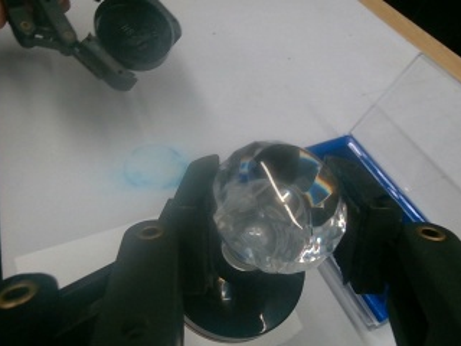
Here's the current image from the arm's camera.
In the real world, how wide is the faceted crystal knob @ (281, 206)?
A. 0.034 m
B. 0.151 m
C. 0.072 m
A. 0.034 m
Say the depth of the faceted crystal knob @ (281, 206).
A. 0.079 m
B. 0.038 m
A. 0.079 m
